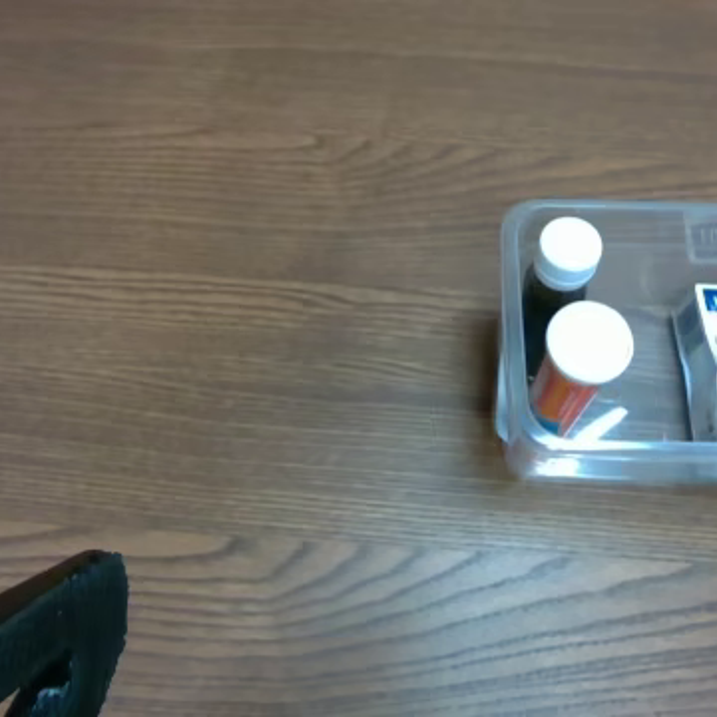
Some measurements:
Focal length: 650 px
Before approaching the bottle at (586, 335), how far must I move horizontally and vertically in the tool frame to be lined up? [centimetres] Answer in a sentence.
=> It's 6.0cm to the right and 3.1cm down in the gripper's frame.
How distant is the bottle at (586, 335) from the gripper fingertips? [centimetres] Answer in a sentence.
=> I'd put it at 17.6cm.
